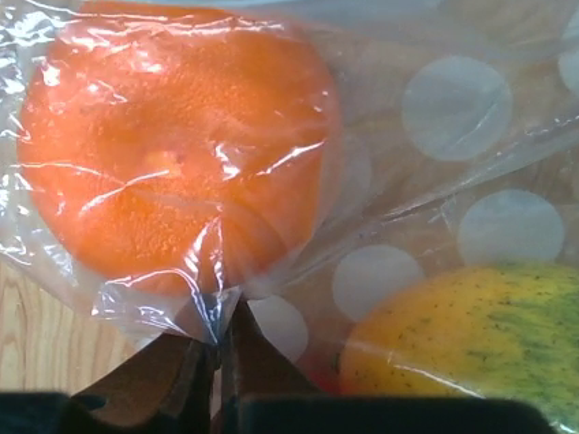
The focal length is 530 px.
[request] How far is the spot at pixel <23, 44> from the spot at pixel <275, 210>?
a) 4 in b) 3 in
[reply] a
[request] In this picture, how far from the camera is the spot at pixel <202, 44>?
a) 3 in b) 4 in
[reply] b
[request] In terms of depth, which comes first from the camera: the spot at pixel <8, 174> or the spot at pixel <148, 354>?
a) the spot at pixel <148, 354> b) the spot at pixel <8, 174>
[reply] a
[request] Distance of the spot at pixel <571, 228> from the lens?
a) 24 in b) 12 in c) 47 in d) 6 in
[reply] d
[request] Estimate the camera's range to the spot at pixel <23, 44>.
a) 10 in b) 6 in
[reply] b
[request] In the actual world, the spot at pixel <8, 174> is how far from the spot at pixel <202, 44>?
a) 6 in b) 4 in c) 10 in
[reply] b
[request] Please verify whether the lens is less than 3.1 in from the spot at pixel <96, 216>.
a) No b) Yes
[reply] a
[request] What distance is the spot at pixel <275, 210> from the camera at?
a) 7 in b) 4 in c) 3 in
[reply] b
